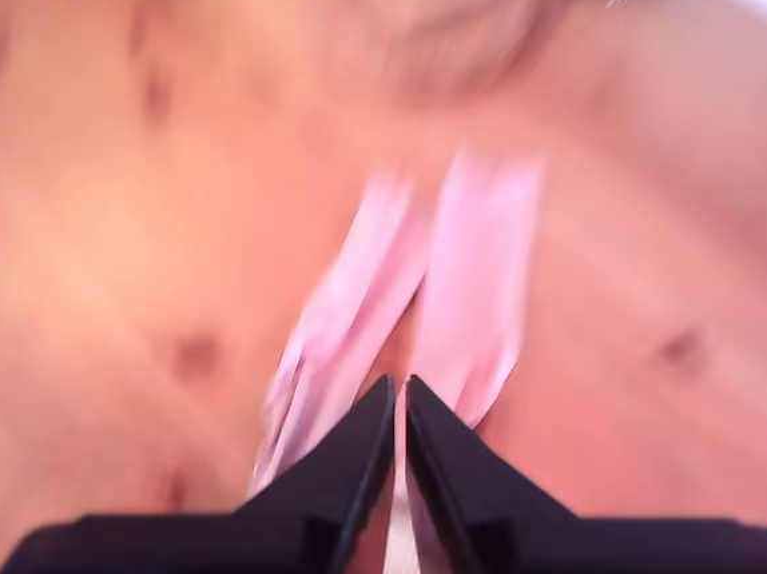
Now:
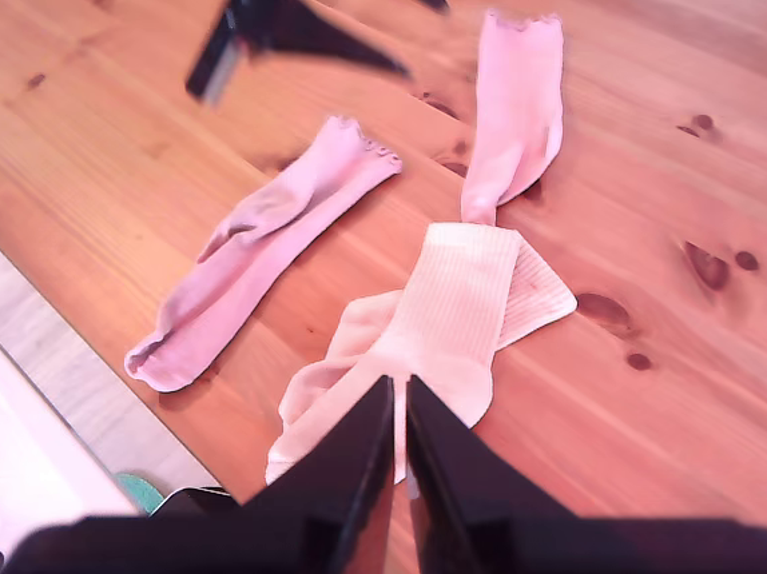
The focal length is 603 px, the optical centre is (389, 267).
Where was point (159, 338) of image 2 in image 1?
out of view
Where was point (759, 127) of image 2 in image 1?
[749, 359]
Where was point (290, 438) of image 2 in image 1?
out of view
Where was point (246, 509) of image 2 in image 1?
on the gripper
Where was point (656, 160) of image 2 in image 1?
[625, 395]
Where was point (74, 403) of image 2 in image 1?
out of view
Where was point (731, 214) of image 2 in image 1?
[701, 486]
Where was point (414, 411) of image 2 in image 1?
on the gripper
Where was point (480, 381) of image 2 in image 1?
out of view
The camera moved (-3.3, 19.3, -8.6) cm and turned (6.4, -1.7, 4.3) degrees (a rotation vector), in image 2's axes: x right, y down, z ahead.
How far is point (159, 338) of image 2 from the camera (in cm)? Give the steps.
In image 1: out of view, so can't triangulate
Estimated depth ≈ 39.1 cm
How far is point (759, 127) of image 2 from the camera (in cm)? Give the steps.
In image 1: (749, 359)
Lens distortion: small
Without the rotation = (749, 359) rotated by (-6.4, 1.7, -4.3) degrees = (791, 402)
Disparity in y = 402 − 127 = 275 px
Pixels from centre = 402 − 267 = 135 px
Depth = (focal length × move down − pixels from centre × move ahead) / disparity = (603 × 19.3 − 135 × (-8.6)) / 275 = (11637.9 − (-1161)) / 275 = 12798.9 / 275 = 46.5 cm
